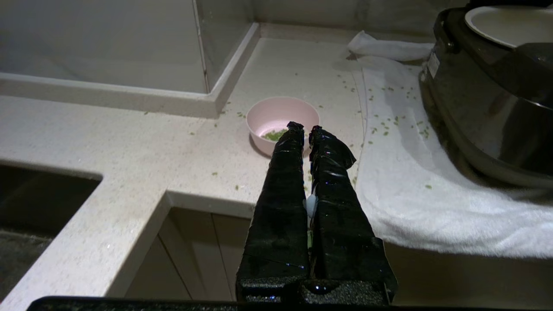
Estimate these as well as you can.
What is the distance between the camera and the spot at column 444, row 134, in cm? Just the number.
50
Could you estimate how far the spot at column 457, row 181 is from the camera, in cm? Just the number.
42
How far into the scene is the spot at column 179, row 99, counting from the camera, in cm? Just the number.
51
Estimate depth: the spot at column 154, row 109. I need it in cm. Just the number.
53
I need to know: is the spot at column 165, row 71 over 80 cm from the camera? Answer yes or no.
No
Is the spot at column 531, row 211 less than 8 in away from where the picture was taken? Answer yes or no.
No
